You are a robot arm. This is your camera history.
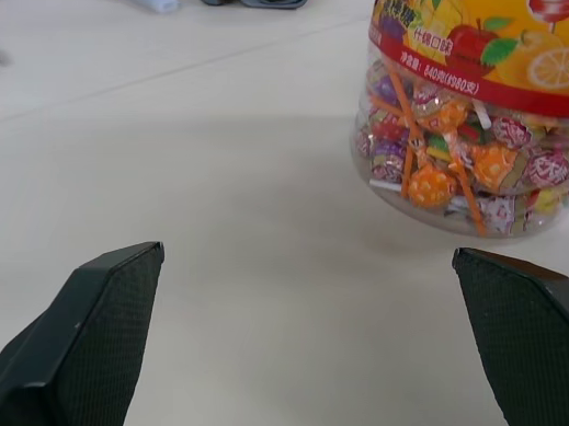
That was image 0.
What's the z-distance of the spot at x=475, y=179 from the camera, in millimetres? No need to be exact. Roughly 210 millimeters.
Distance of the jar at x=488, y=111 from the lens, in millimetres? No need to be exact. Depth: 186 millimeters.
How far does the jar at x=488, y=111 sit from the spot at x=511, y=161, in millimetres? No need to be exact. The distance is about 28 millimeters.
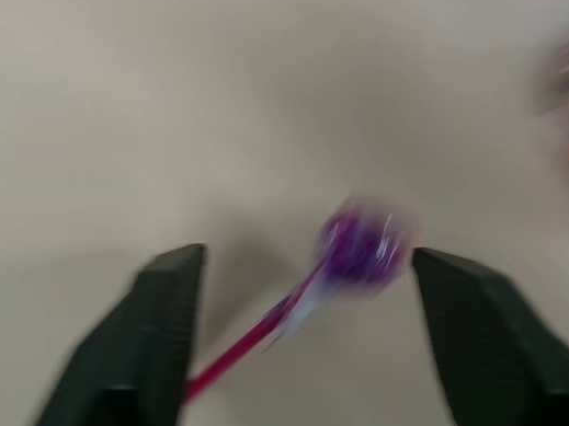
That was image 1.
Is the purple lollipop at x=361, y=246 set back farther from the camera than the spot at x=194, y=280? Yep
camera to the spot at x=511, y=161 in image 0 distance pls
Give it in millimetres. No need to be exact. Looks like 197 millimeters.
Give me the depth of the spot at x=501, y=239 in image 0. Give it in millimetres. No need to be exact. I'd say 229 millimeters.
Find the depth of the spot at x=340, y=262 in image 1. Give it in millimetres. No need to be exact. Close to 106 millimeters.
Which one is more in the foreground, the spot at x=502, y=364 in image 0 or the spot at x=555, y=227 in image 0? It's the spot at x=502, y=364 in image 0.
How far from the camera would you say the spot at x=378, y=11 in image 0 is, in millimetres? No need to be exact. Estimated at 208 millimeters.
